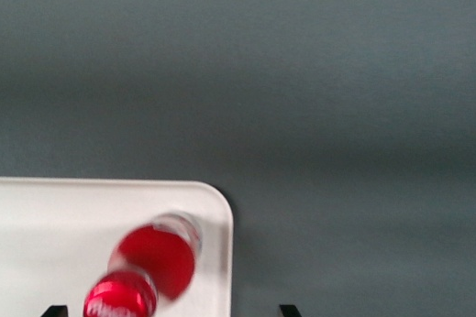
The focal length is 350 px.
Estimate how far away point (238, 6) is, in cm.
31.5
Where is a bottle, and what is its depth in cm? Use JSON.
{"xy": [151, 264], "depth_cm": 20.0}
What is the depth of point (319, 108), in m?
0.32
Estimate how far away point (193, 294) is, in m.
0.32
